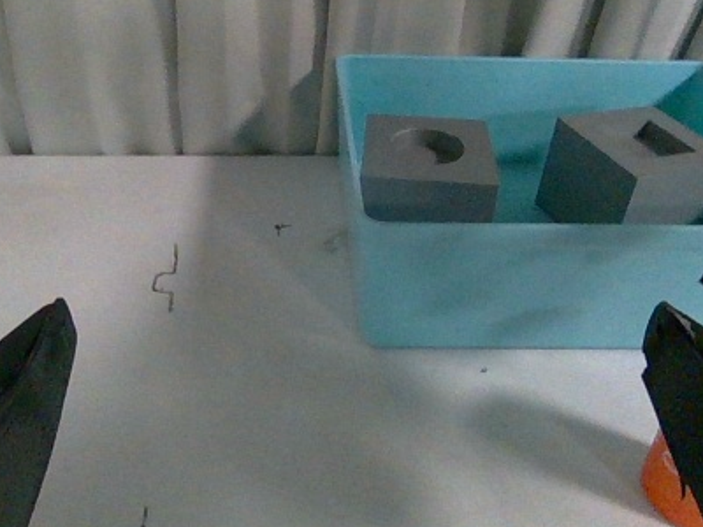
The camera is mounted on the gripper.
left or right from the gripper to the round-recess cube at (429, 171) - Right
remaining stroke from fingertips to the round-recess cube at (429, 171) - 31 centimeters
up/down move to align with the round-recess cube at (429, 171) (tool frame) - Down: 16 centimeters
